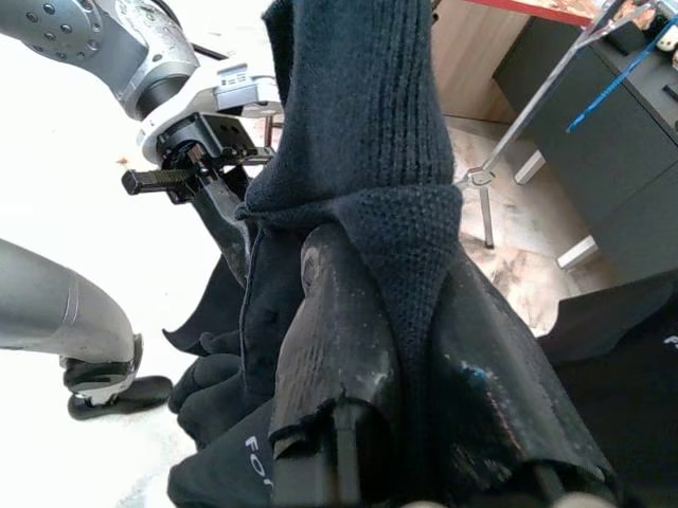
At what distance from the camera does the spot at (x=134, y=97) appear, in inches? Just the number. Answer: 11.1
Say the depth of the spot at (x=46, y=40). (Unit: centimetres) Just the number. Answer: 26.2
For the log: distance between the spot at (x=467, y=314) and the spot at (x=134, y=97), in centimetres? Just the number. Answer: 29.3
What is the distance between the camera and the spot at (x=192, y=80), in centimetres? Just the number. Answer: 24.4
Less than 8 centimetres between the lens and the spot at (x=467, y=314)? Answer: Yes
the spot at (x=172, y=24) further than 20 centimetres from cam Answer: Yes
